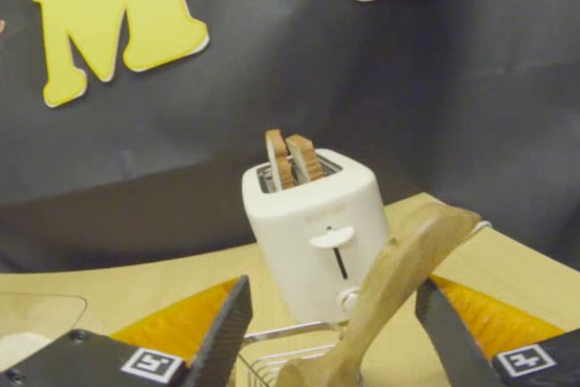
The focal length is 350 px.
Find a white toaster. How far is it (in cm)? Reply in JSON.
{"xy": [316, 220], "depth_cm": 26.3}
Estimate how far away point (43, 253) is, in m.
0.530
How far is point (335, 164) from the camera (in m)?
0.348
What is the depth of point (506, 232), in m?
0.531
